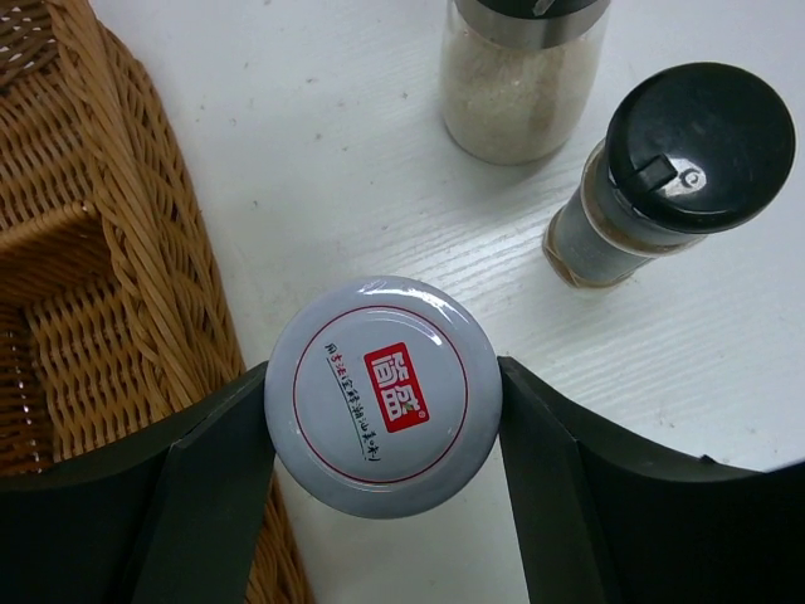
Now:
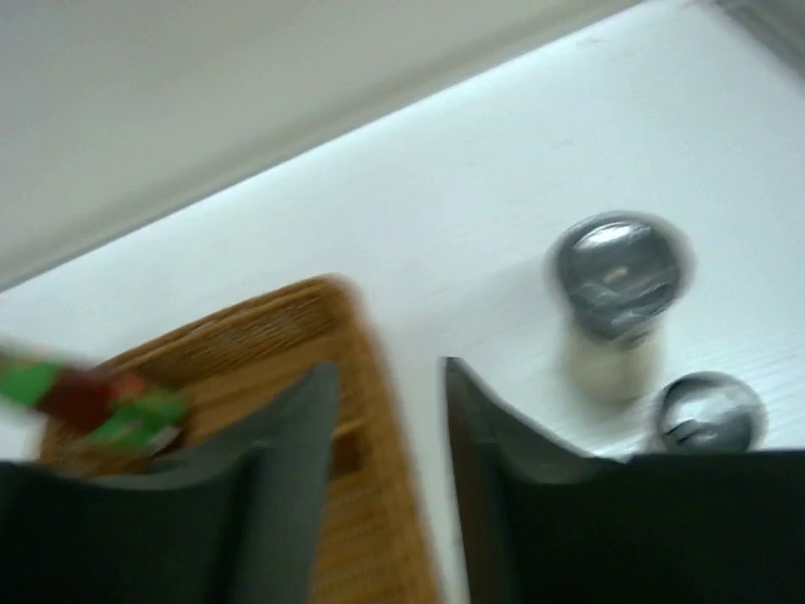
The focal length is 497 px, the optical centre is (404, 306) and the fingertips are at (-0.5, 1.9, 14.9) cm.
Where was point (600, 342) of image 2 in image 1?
[512, 33]
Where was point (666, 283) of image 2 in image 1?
out of view
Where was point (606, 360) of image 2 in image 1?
[519, 76]
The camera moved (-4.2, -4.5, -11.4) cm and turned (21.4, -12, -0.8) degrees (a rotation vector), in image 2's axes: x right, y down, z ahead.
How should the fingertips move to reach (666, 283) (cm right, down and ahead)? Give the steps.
In image 1: out of view, so can't triangulate
Depth ~ 22.9 cm
Right of the camera = (x - centre x) * depth / focal length = (666 - 404) * 22.9 / 497 = 12.1 cm
Down from the camera = (y - centre y) * depth / focal length = (283 - 306) * 22.9 / 497 = -1.1 cm
From the fingertips = (right, down, depth) - fingertips = (12.1, -1.1, 22.9) - (-0.5, 1.9, 14.9) = (12.6, -3.0, 8.0) cm
Would the fingertips close on that exact spot? no
